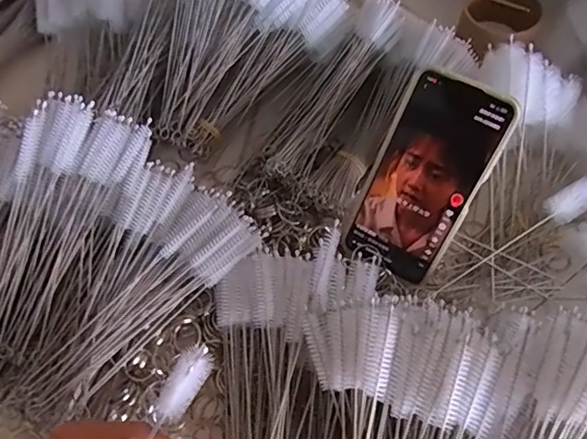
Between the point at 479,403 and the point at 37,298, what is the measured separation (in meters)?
0.327

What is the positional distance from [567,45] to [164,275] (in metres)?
0.454

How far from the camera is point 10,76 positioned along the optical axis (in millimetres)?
557

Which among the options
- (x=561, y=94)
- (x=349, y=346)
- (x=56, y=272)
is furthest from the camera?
(x=561, y=94)

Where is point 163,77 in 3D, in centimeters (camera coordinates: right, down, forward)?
(-12.6, -13.8, 48.9)

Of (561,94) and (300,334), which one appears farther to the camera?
(561,94)

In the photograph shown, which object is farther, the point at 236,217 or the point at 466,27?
the point at 466,27

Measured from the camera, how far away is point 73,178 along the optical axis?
39.8 centimetres

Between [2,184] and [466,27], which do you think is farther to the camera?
[466,27]

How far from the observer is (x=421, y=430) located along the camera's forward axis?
0.309 m

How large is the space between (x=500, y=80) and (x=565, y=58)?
0.451 ft

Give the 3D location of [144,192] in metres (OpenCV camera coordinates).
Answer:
(-0.119, -0.021, 0.402)

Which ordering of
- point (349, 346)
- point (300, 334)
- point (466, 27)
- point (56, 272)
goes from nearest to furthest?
point (349, 346) < point (300, 334) < point (56, 272) < point (466, 27)

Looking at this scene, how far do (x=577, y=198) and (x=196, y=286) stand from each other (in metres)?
0.306

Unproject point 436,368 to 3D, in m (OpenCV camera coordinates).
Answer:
(0.089, 0.093, 0.313)

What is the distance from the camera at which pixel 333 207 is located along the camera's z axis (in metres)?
0.434

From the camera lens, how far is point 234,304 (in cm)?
38.9

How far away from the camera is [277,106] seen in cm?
50.3

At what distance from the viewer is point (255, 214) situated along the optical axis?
435 millimetres

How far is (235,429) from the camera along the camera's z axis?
1.219ft

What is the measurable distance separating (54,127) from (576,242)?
1.356 ft

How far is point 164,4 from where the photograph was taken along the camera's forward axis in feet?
1.542

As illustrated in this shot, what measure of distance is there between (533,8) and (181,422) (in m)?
0.509
